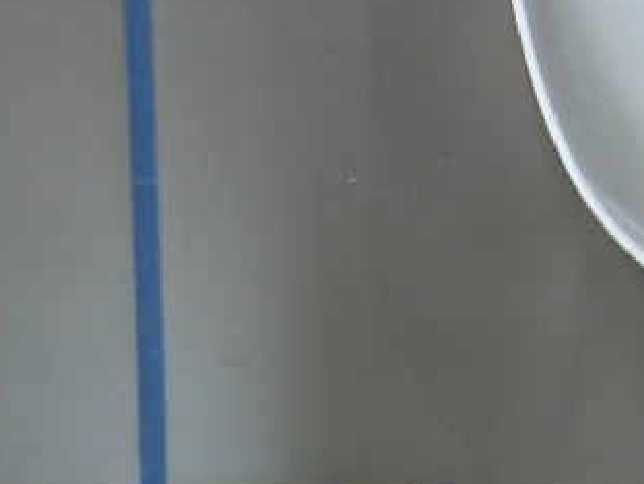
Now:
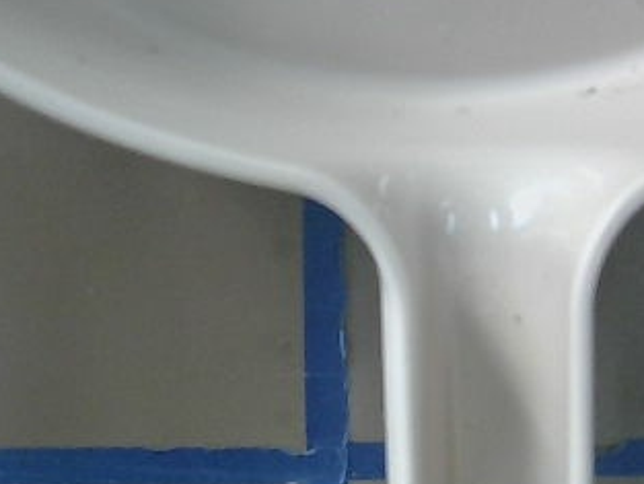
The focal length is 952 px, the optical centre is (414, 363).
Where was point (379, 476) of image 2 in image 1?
out of view
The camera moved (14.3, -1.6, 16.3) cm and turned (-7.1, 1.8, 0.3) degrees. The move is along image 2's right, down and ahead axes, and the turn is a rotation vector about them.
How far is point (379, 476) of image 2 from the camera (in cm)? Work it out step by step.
Same point in image 1: out of view, so can't triangulate
Estimated depth ≈ 21.3 cm
